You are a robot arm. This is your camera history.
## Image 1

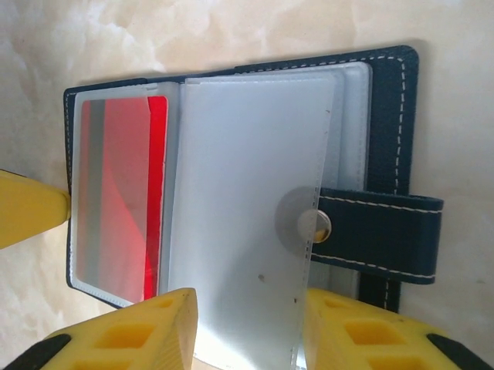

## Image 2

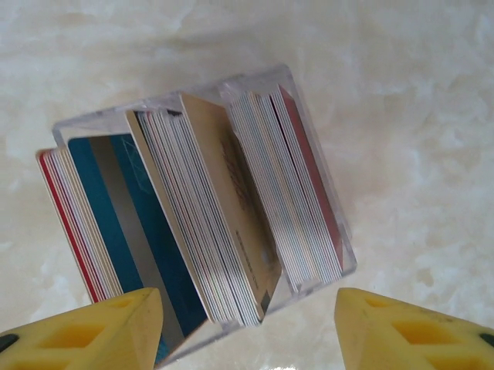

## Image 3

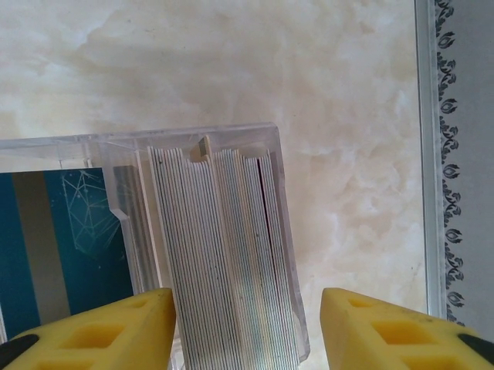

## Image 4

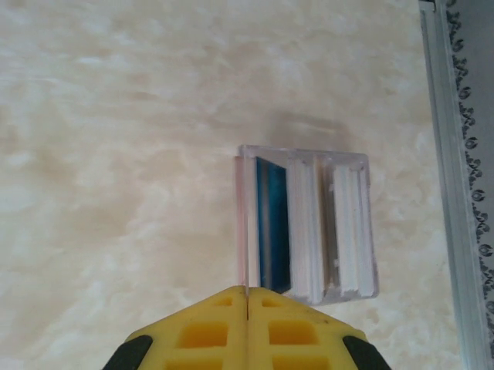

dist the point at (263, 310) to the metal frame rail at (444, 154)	311 mm.
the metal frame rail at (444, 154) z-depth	306 mm.
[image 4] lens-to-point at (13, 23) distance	239 mm.
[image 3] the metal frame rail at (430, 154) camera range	269 mm.
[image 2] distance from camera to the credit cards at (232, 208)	121 mm.
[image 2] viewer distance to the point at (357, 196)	191 mm.
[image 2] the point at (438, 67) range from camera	195 mm.
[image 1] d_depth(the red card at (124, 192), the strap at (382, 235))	48 mm.
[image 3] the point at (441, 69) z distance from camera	278 mm.
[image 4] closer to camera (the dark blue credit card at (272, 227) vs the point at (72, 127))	The dark blue credit card at (272, 227).
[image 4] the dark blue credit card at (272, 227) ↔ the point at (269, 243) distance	10 mm.
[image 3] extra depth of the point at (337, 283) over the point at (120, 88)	44 mm.
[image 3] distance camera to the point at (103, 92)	145 mm.
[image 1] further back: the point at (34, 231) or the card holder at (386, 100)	The point at (34, 231).
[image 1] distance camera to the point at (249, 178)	101 mm.
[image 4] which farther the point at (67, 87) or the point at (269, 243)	The point at (67, 87).
